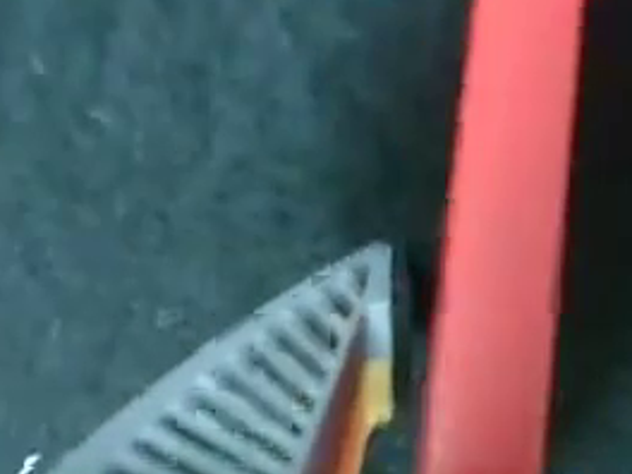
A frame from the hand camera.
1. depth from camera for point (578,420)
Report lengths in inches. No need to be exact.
5 in.
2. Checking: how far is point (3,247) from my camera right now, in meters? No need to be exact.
0.12 m.
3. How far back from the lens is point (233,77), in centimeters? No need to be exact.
10 cm.
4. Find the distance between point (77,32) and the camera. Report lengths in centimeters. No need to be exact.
10 cm.
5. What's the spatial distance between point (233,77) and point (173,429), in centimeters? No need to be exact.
3 cm.
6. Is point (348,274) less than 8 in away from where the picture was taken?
Yes.
